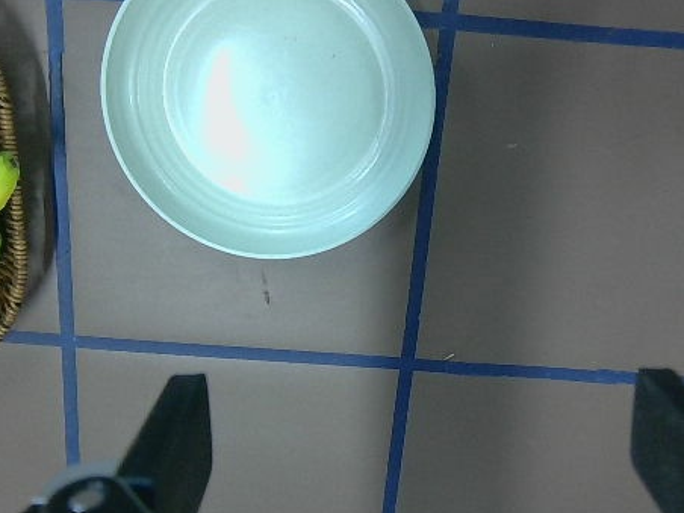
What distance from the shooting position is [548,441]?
0.53 m

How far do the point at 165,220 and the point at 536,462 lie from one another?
326 millimetres

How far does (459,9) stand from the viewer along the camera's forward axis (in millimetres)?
420

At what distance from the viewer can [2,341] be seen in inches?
20.11

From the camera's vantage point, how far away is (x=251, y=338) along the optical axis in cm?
50.6

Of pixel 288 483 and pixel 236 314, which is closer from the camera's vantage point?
pixel 236 314

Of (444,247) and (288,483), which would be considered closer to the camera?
(444,247)

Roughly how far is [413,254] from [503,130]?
10.2cm

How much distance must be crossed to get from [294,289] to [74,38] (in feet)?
0.70

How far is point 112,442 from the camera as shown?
21.29 inches

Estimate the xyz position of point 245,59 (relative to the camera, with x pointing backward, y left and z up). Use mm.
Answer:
(-429, 59, 120)

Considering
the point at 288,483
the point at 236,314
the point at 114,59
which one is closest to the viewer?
the point at 114,59

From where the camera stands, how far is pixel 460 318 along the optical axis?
1.628 ft

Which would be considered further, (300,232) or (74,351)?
(74,351)

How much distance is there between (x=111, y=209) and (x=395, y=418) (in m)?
0.25

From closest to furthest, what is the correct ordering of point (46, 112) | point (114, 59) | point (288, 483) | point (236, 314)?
point (114, 59) < point (46, 112) < point (236, 314) < point (288, 483)

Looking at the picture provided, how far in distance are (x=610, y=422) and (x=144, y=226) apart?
0.36 m

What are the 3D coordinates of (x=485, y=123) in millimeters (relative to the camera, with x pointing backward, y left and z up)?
(-445, -91, 85)

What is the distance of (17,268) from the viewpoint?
450 mm

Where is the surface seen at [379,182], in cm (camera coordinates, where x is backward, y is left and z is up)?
(-44.5, -2.3, 4.7)

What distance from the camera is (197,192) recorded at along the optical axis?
0.45 m

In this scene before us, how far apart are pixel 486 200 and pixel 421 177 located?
0.152 ft

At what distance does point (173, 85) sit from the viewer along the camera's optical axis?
0.43 m
